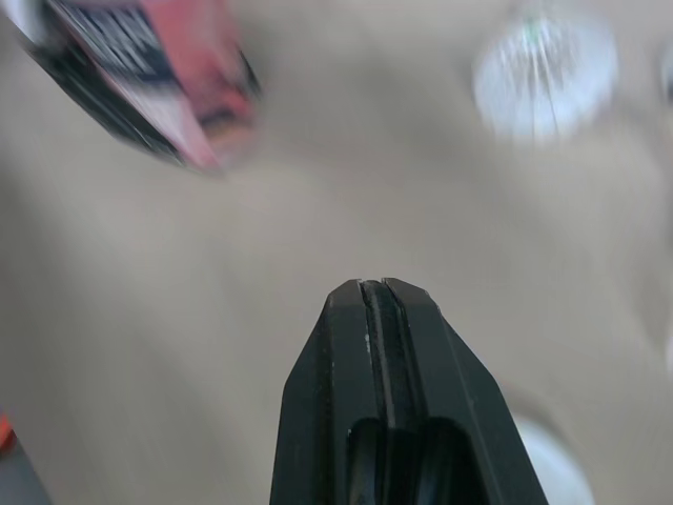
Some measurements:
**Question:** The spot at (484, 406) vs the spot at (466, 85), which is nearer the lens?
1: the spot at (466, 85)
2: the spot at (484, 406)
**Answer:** 2

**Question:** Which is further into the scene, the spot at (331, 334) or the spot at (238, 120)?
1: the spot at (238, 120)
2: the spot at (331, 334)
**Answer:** 1

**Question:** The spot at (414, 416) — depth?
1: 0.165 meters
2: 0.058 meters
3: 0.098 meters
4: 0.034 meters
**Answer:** 2

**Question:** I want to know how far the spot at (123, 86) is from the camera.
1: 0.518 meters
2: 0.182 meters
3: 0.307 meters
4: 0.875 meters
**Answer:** 2

